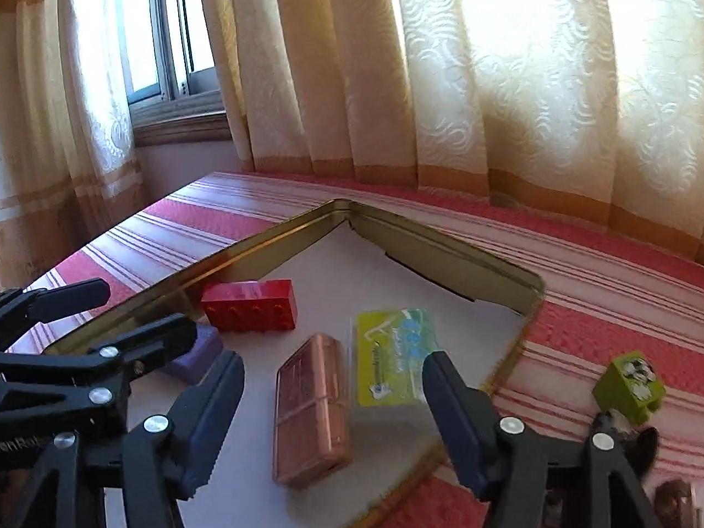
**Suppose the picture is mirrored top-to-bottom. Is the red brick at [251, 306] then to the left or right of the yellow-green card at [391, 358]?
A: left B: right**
A

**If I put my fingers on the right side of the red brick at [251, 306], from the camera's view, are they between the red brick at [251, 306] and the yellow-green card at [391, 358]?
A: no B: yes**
B

